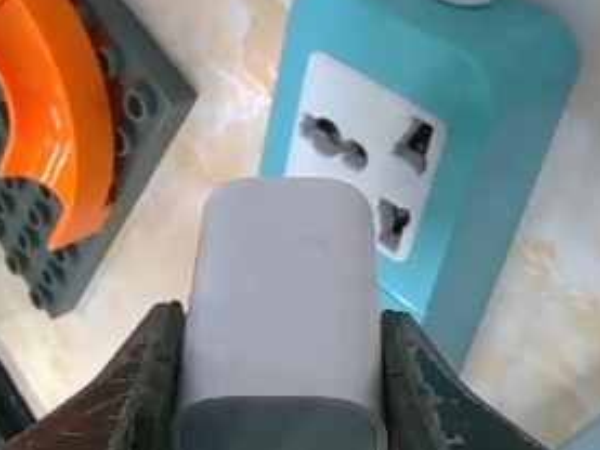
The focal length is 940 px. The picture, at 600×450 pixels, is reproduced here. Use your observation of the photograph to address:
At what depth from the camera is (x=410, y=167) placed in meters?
0.177

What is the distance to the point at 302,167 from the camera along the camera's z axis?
19.6 centimetres

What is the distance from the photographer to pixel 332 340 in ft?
0.389

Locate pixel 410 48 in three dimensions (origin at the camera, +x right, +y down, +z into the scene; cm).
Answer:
(2.0, -3.2, 16.7)

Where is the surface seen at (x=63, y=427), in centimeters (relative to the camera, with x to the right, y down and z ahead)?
(-2.4, 2.0, 9.6)

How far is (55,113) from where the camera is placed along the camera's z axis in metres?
0.270

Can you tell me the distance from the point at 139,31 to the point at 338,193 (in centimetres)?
14.2

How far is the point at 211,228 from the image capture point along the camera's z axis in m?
0.139

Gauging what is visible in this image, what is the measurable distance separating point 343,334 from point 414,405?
20 mm

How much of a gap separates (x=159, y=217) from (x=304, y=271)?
0.171 m

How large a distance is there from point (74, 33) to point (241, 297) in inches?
6.04

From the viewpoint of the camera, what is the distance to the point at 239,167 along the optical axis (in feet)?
0.849

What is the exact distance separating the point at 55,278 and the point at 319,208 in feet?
0.685

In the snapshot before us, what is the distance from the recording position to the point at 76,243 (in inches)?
12.35

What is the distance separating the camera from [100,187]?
273 mm

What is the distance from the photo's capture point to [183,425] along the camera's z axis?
9.7 centimetres

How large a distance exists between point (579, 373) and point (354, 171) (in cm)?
6.9

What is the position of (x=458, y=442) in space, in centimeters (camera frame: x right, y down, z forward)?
(1.5, 2.1, 9.2)
